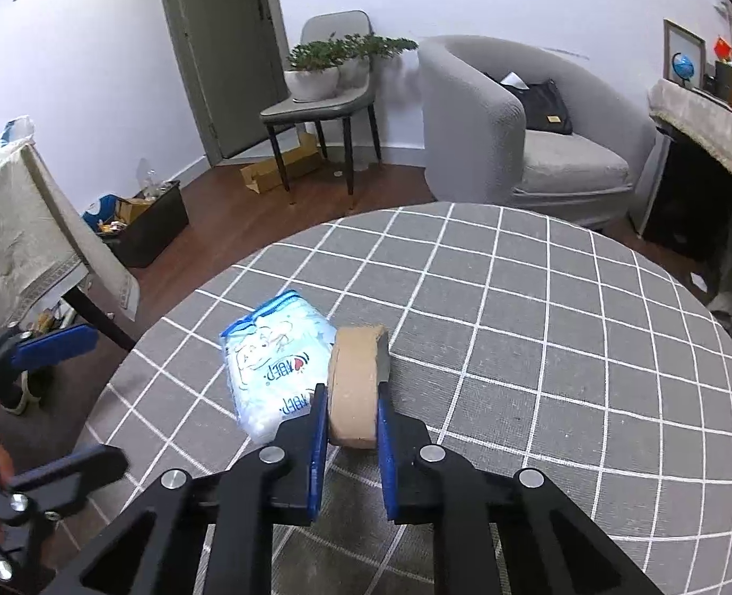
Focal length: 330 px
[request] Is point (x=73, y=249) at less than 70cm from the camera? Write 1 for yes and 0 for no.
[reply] 1
